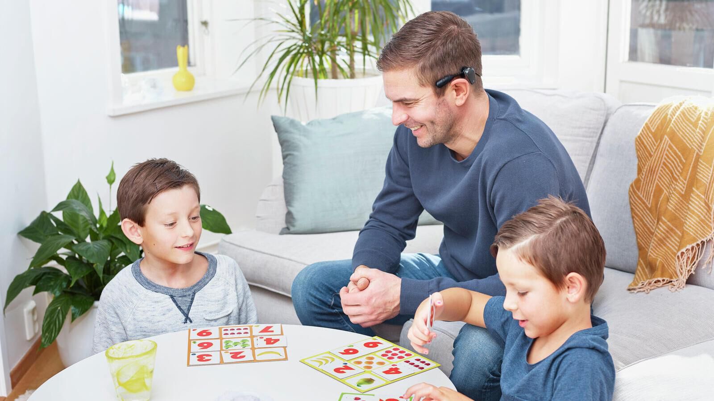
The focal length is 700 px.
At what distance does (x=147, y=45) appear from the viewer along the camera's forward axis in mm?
3451

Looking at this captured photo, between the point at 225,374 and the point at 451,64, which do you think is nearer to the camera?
the point at 225,374

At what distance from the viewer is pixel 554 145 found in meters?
1.61

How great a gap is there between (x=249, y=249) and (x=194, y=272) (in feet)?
1.69

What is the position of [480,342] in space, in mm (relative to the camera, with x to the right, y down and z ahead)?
(264, 305, 1507)

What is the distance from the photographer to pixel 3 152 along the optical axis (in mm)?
2289

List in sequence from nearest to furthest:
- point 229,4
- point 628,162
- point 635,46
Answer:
point 628,162
point 635,46
point 229,4

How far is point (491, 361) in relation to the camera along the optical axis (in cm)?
148

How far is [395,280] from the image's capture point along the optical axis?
1.65 metres

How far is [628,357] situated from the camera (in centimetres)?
148

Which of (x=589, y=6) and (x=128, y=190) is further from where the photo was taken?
(x=589, y=6)

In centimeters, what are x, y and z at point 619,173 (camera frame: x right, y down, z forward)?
(76, -8, 204)

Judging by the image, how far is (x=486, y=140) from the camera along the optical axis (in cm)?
167

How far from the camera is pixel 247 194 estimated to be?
380cm

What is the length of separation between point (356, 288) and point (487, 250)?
33 centimetres

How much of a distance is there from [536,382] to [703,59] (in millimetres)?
2105

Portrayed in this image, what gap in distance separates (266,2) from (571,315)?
286cm

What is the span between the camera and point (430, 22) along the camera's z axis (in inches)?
63.7

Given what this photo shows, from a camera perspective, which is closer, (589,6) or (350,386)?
(350,386)

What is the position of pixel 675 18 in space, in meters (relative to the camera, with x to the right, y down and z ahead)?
(1.32, -0.76, 2.92)

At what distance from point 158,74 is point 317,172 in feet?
4.83

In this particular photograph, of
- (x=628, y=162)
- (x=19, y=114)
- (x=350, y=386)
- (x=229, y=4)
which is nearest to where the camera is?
(x=350, y=386)

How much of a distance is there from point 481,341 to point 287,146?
1.20 m
